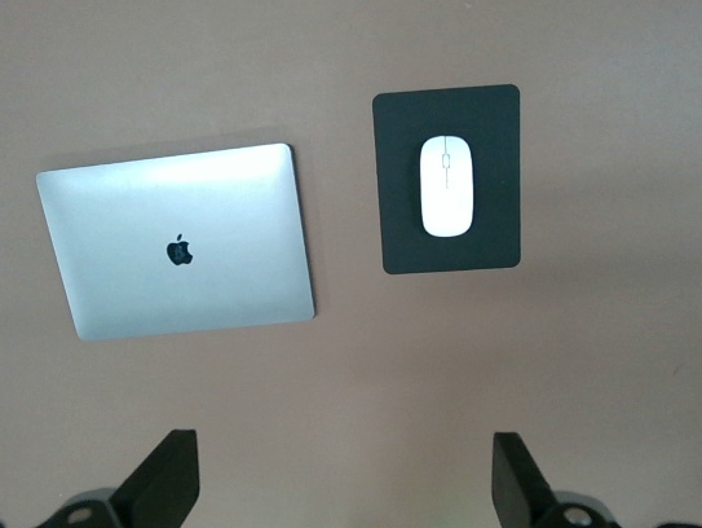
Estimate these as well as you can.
Q: How far into the scene is point x=318, y=20, counting from the camera? (Unit: millimetres) Digits only.
A: 548
Q: From this vantage point, how far off is point x=351, y=45? (Unit: millimetres) Digits only.
A: 551
Q: Point x=239, y=91 is how far from the camera? (Unit: millimetres) Digits only.
A: 571
Q: Guess how far point x=243, y=264 is from the lens. (Unit: millimetres) Digits only.
A: 610
Q: Where along the depth axis is point x=499, y=101, counting from the camera? (Unit: millimetres) Digits only.
A: 552
